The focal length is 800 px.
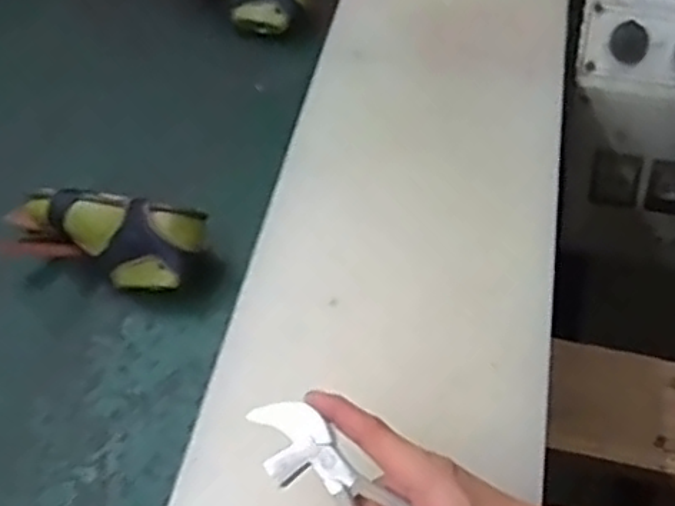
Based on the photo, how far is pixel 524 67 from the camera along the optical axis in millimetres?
792

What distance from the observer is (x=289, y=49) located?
0.947 meters

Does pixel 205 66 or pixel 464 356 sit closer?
pixel 464 356

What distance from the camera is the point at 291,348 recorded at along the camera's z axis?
61.2 centimetres

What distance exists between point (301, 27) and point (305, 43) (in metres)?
0.020

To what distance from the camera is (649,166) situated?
888mm

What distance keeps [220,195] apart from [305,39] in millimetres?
229

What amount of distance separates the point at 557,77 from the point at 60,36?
55.0 centimetres

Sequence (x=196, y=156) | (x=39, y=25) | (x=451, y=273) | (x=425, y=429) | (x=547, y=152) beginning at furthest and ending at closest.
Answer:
1. (x=39, y=25)
2. (x=196, y=156)
3. (x=547, y=152)
4. (x=451, y=273)
5. (x=425, y=429)

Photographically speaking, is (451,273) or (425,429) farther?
(451,273)

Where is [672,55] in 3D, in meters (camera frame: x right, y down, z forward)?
(0.352, -0.212, 0.804)

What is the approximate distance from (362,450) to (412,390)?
10.0cm

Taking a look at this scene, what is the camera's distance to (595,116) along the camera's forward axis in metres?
0.867

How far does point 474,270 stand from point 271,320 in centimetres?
16.1

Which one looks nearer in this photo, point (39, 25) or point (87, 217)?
point (87, 217)

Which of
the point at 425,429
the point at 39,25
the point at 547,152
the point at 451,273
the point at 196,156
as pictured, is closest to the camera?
the point at 425,429

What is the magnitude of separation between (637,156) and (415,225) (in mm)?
371

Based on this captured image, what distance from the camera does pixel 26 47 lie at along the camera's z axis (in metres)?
0.998

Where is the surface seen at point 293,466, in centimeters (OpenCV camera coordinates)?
(-2.3, 12.7, 48.5)

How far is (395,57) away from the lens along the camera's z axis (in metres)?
0.803

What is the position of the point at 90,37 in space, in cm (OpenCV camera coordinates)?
(-25.5, -23.3, 100.2)

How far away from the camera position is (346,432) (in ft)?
1.578

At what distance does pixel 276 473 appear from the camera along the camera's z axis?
19.11 inches
